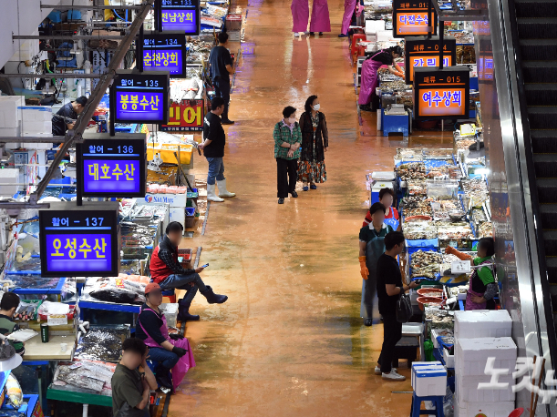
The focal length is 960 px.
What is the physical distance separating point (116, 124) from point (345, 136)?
5.83 m

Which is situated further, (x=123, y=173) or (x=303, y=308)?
(x=303, y=308)

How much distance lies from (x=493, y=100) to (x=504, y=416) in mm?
3126

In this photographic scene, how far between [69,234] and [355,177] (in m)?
9.15

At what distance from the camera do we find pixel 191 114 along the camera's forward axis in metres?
15.9

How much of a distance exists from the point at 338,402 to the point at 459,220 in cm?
361

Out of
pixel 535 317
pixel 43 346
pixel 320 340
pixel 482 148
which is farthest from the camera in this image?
pixel 482 148

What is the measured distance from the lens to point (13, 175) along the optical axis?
39.3ft

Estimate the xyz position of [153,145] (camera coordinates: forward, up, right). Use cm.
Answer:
(1510, 100, -196)

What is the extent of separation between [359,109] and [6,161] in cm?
1010

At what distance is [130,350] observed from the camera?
816 cm

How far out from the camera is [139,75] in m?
11.9

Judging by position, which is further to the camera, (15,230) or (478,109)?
(478,109)

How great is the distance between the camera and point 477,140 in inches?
573

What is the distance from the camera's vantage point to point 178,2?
1766 centimetres

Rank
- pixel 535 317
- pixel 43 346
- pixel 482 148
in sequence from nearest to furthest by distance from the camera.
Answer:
pixel 535 317
pixel 43 346
pixel 482 148

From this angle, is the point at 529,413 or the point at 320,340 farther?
the point at 320,340

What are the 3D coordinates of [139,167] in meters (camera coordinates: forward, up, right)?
(10.25, 0.44, -1.48)

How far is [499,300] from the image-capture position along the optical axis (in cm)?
925

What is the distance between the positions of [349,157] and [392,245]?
8.52 m

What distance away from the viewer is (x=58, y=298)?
9.97 meters

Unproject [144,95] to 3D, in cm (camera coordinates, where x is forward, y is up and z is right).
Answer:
(1199, 142, -167)

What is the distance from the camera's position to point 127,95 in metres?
12.0
